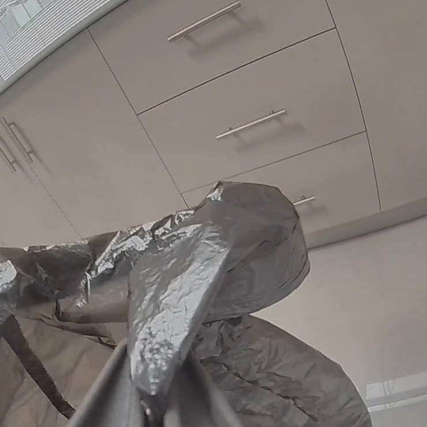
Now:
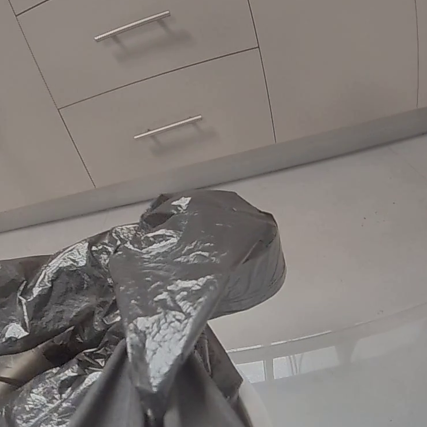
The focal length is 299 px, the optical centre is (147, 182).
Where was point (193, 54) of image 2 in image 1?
[306, 142]
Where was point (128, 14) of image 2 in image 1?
[244, 111]
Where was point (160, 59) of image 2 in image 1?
[276, 149]
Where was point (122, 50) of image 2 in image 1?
[241, 143]
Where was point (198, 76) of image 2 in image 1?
[311, 160]
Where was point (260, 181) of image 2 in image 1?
[363, 241]
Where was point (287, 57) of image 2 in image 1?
[392, 136]
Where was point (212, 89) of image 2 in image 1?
[324, 170]
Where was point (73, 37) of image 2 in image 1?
[194, 133]
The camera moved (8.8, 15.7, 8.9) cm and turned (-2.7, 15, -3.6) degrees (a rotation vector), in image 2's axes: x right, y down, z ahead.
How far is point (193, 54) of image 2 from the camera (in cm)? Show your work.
Match in image 1: (306, 142)
Lens distortion: too large to triangulate
Depth by eye ≈ 56.5 cm
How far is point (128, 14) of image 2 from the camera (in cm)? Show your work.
Match in image 1: (244, 111)
Lens distortion: too large to triangulate
Depth by eye ≈ 53.3 cm
